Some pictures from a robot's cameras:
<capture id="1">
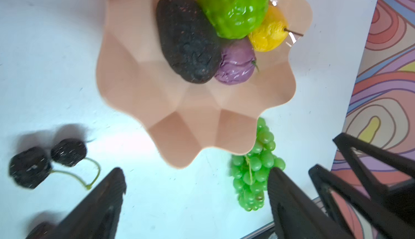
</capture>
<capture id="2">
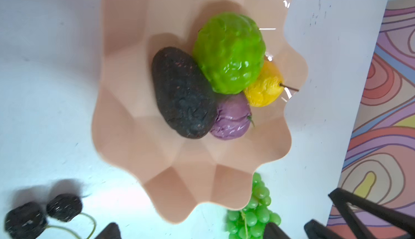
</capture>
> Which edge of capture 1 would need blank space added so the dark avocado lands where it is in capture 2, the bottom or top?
top
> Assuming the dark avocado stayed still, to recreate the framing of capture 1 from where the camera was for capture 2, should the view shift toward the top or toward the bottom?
toward the bottom
